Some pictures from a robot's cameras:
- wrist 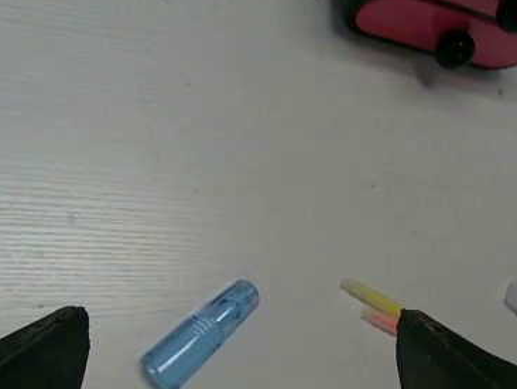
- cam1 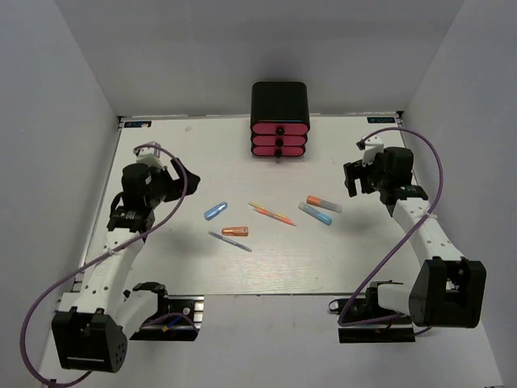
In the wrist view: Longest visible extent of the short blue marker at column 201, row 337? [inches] 3.4
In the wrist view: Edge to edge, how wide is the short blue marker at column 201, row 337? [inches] 1.0
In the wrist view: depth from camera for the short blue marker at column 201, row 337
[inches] 12.9
